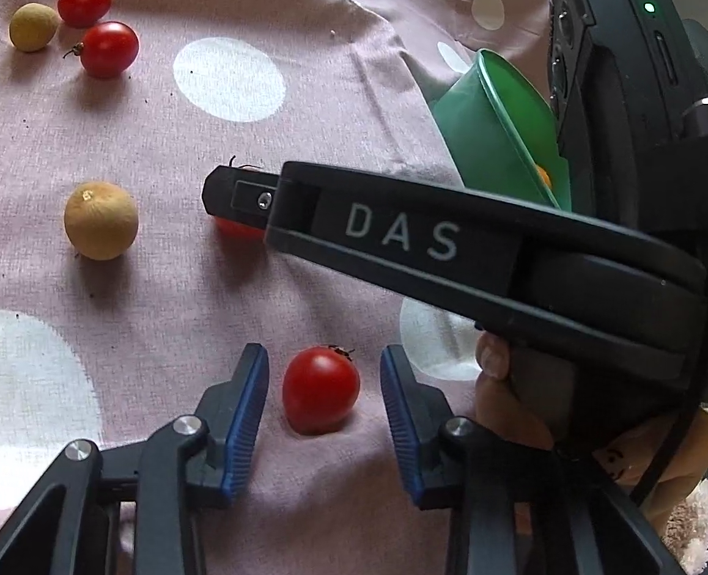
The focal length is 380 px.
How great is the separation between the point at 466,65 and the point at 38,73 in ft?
1.53

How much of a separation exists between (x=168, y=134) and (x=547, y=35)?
63.3 cm

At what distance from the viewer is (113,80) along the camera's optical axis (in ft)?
0.43

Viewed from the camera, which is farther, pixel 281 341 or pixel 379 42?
pixel 379 42

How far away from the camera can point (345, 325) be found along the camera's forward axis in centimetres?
16.6

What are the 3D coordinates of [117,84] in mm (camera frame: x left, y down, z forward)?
(110, -94, 131)

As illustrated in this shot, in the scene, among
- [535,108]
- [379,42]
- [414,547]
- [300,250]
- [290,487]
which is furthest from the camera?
[535,108]

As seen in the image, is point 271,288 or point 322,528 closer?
point 322,528

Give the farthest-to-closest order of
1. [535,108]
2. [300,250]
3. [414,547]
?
[535,108], [414,547], [300,250]

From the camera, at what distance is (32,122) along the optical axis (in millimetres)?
101

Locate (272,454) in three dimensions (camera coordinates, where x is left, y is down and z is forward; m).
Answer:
(0.025, 0.053, 0.107)

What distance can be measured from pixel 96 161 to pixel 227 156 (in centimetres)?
6.1

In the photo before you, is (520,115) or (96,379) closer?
(96,379)

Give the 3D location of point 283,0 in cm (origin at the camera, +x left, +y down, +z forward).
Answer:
(4.4, -19.1, 19.4)

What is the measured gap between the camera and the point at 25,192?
0.313ft

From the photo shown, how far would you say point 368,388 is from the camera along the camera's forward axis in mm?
158

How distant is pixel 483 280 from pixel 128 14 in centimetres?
22.8

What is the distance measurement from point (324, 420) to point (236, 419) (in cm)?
4.3

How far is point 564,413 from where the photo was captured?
76 mm

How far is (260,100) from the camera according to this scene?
7.15 inches

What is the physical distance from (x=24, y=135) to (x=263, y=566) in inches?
7.05

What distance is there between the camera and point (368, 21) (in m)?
0.23

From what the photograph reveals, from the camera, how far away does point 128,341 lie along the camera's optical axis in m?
0.11
